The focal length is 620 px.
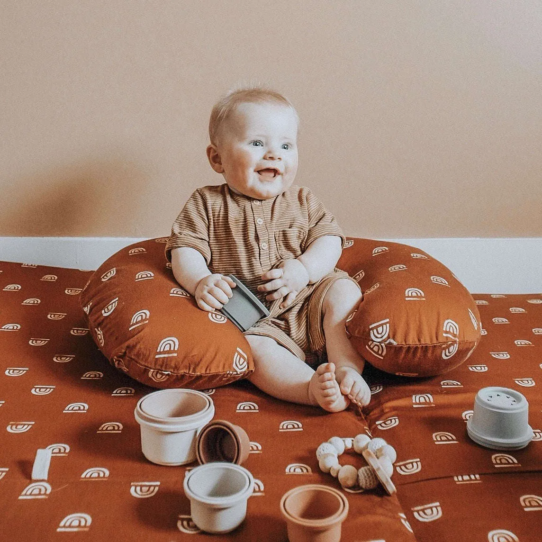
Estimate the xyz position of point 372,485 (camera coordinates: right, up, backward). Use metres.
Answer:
(0.14, -0.30, -0.85)

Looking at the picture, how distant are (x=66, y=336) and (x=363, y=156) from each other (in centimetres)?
99

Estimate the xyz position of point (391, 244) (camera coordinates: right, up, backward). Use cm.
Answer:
(30, 7, -153)

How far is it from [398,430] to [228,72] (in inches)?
45.5

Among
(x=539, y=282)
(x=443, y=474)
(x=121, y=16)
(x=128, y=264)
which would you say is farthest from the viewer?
(x=539, y=282)

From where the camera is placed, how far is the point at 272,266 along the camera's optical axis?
4.43 feet

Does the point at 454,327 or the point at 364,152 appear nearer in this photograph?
the point at 454,327

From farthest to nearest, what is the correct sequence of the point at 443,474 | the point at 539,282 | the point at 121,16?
1. the point at 539,282
2. the point at 121,16
3. the point at 443,474

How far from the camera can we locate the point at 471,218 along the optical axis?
1942 millimetres

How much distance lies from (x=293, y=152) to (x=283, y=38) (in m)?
0.57

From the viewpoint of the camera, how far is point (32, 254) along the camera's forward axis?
1.90 m

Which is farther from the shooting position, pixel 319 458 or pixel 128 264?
pixel 128 264

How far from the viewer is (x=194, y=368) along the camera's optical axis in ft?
3.64

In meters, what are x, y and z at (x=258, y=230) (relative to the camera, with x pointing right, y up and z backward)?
(-0.03, 0.09, -1.34)

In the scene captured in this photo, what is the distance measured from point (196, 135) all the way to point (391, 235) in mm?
672

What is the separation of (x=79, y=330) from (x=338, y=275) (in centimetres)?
62

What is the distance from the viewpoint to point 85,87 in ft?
5.77

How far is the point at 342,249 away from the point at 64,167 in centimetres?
87

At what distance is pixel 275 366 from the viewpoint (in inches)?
46.2

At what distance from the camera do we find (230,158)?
4.33 feet

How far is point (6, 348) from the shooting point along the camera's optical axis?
1307 mm

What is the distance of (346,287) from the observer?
1.30 m

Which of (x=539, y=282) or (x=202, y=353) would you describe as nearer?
(x=202, y=353)
